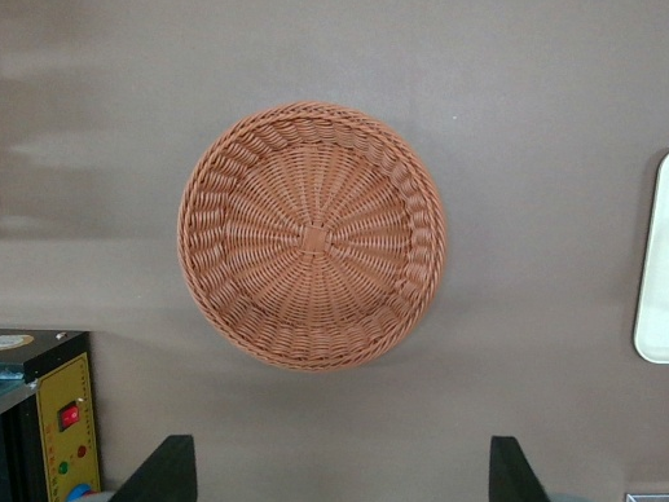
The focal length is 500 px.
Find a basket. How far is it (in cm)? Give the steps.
Pixel: (312, 234)
Opposite edges: (311, 102), (311, 370)
Size in pixels = 370 - 102 = 268 px
Actual size ≈ 29.3 cm
Depth = focal length × actual size / size in pixels = 500 × 29.3 / 268 = 54.7 cm
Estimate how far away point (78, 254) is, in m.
0.604
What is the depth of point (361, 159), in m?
0.572
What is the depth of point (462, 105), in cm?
57.3
